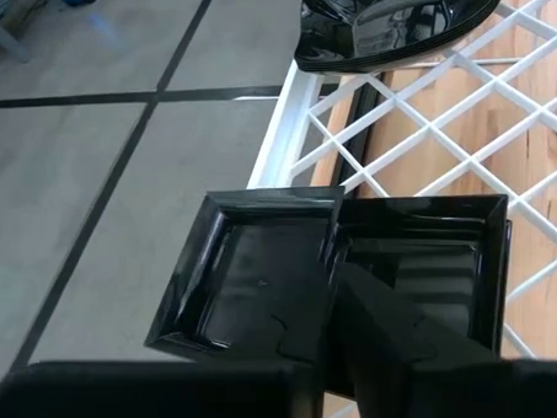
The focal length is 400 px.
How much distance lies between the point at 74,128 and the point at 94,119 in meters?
0.12

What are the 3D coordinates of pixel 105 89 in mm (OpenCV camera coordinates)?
(-923, -640, 2170)

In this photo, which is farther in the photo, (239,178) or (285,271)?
(239,178)

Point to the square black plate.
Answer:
(331, 278)

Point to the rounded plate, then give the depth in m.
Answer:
(401, 17), 0.176 m

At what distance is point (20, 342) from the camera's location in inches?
58.75

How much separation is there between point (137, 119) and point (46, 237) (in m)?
0.66

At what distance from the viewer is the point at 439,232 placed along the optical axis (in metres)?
0.11

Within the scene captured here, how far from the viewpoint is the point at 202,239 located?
13.3 centimetres

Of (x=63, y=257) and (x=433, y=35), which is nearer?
(x=433, y=35)

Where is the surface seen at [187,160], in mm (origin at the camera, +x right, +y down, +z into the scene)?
(-373, -200, 1664)

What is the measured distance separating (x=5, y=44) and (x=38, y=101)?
1.949 feet

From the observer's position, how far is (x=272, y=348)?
6.1 centimetres

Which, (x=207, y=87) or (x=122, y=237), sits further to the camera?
(x=207, y=87)

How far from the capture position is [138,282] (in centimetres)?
143.0

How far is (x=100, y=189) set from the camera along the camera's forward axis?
69.51 inches

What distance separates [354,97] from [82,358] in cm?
136.4

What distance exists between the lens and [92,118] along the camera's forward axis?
6.784 ft

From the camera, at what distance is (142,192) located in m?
1.66
